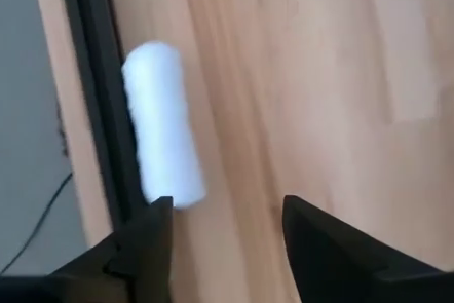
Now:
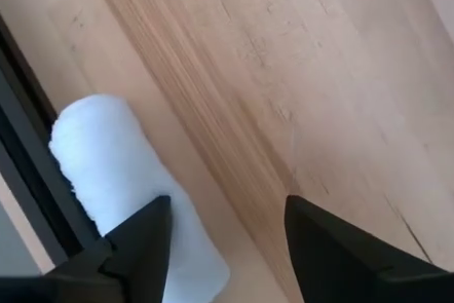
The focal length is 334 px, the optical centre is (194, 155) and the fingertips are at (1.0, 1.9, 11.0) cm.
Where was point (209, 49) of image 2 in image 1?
[239, 40]
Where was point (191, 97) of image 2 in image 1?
[218, 65]
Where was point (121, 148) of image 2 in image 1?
[167, 93]
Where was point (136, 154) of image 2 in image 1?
[174, 102]
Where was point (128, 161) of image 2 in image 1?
[168, 105]
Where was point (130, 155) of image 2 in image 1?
[170, 101]
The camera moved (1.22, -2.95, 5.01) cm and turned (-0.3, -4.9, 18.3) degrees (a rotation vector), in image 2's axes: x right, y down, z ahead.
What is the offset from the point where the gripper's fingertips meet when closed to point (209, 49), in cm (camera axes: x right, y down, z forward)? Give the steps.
Same point in image 1: (239, 40)
Lens distortion: small, but the parallax is too slight for a reliable depth
Estimated depth ~ 11.5 cm
Right of the camera = (x - centre x) * depth / focal length = (209 - 194) * 11.5 / 334 = 0.5 cm
Down from the camera = (y - centre y) * depth / focal length = (49 - 155) * 11.5 / 334 = -3.6 cm
Offset = (right, down, depth) - fingertips = (0.5, -3.6, 11.5) - (1.0, 1.9, 11.0) = (-0.5, -5.5, 0.5) cm
Would the fingertips close on that exact spot? no
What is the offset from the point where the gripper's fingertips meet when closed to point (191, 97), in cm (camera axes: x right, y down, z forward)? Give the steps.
Same point in image 1: (218, 65)
Lens distortion: small
Corrected for the turn = (218, 65) rotated by (0.3, 4.9, -18.3) degrees = (216, 55)
Disparity in y = 55 - 97 = -42 px
Pixels from centre = 55 - 155 = -100 px
Depth = (focal length * move down - pixels from centre * move ahead) / disparity = (334 * (-2.95) - (-100) * 5.01) / (-42) = (-985.3 - (-501)) / (-42) = -484.3 / (-42) = 11.5 cm
Right of the camera = (x - centre x) * depth / focal length = (191 - 194) * 11.5 / 334 = -0.1 cm
Down from the camera = (y - centre y) * depth / focal length = (97 - 155) * 11.5 / 334 = -2.0 cm
Offset = (right, down, depth) - fingertips = (-0.1, -2.0, 11.5) - (1.0, 1.9, 11.0) = (-1.1, -3.9, 0.5) cm
Would the fingertips close on that exact spot? no
